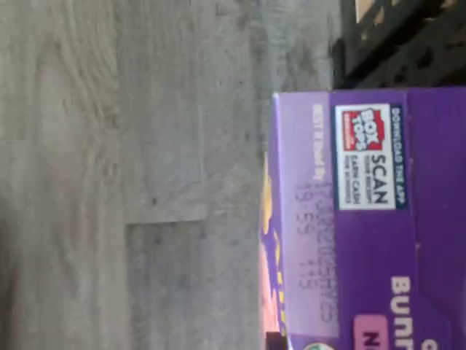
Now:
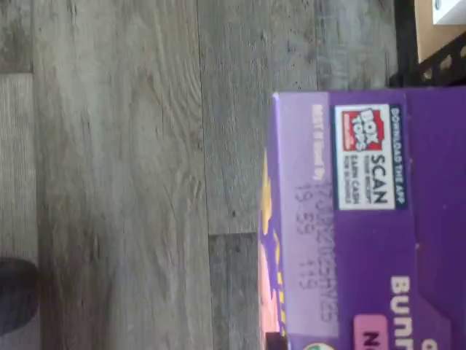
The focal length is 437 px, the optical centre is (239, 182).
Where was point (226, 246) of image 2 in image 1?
[145, 237]
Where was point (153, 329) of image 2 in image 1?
[61, 332]
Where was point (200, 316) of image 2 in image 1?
[115, 317]
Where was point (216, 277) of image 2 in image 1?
[134, 272]
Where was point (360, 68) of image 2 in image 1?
[300, 35]
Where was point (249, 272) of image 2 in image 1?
[172, 266]
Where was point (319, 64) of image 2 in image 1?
[253, 30]
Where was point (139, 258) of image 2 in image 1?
[44, 251]
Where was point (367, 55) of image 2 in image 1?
[308, 20]
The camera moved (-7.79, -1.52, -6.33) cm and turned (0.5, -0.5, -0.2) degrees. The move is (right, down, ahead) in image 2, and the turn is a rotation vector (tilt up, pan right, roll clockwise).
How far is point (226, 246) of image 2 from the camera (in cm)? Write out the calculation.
In image 1: (145, 237)
Lens distortion: small
Without the rotation = (145, 237) rotated by (-0.5, 0.5, 0.2) degrees = (149, 240)
Shift in x = 149 - 226 = -77 px
Pixels from centre = 149 - 239 = -90 px
Depth = (focal length * move right - pixels from centre * move ahead) / shift = (437 * (-7.79) - (-90) * (-6.33)) / (-77) = (-3404.23 - 569.7) / (-77) = -3973.93 / (-77) = 51.6 cm
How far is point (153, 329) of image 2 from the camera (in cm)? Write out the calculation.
In image 1: (61, 332)
Lens distortion: small
Without the rotation = (61, 332) rotated by (-0.5, 0.5, 0.2) degrees = (64, 335)
Shift in x = 64 - 153 = -89 px
Pixels from centre = 64 - 239 = -175 px
Depth = (focal length * move right - pixels from centre * move ahead) / shift = (437 * (-7.79) - (-175) * (-6.33)) / (-89) = (-3404.23 - 1107.75) / (-89) = -4511.98 / (-89) = 50.7 cm
